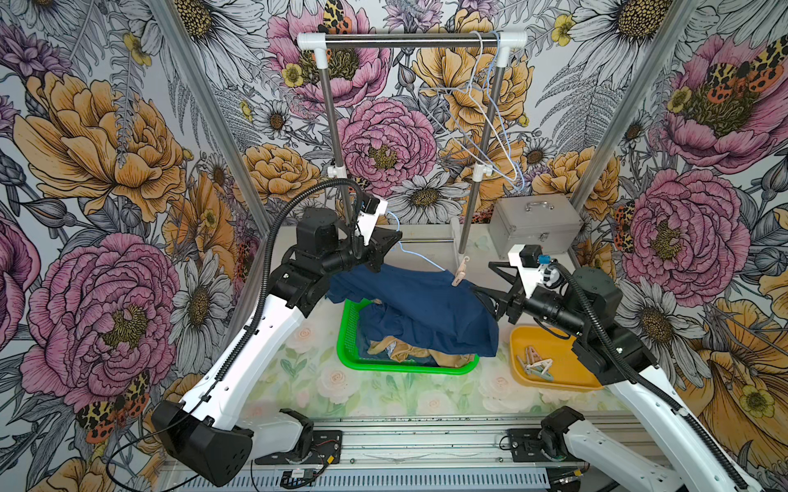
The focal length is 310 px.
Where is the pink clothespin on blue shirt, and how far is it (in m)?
(533, 355), 0.887 m
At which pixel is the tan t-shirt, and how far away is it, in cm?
(398, 352), 80.4 cm
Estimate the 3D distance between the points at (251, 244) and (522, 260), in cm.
100.5
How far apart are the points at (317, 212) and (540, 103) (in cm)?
76.6
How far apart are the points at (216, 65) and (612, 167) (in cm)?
119.7
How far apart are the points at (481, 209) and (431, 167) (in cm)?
28.6
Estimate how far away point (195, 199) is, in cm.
84.8
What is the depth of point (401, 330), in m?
0.796
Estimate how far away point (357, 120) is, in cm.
95.0
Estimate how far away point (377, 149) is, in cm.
101.7
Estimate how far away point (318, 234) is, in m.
0.494
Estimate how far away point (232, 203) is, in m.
1.032
